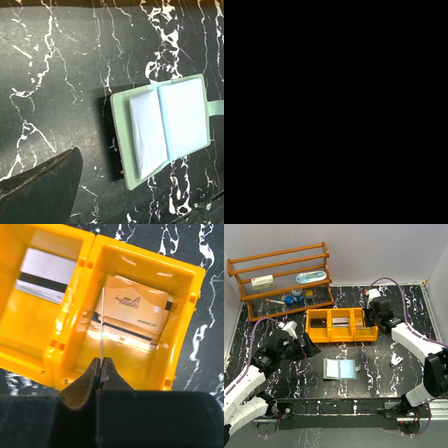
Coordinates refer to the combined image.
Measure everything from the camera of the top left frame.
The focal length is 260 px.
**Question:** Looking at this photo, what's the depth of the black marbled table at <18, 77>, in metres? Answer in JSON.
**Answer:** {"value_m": 0.248}

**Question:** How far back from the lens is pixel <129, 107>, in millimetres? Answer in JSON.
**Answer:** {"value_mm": 272}

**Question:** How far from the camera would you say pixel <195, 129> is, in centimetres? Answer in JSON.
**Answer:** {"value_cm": 34.2}

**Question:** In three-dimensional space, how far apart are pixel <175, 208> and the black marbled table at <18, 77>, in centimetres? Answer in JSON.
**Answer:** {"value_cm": 25.2}

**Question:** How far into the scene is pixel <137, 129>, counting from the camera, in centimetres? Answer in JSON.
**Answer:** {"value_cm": 26.8}

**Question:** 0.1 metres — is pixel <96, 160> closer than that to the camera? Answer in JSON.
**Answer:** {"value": false}

